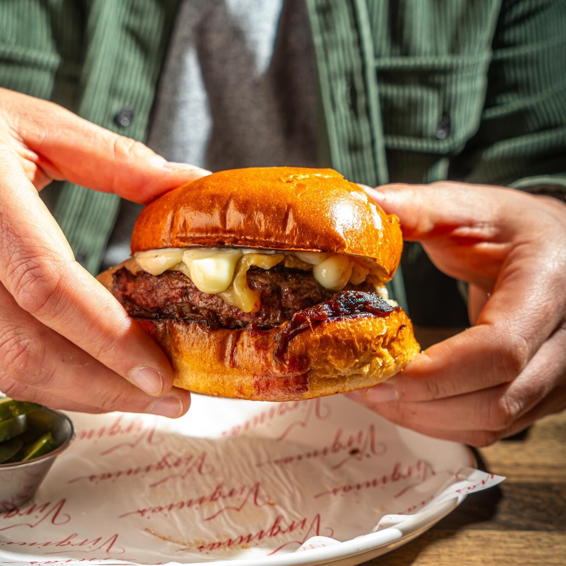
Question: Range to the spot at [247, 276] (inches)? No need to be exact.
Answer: 12

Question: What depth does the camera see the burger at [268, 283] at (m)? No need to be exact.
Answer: 0.32

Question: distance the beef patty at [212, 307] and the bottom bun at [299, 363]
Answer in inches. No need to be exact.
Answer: 2

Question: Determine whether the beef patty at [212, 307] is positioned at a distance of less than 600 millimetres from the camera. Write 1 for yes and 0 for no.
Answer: 1

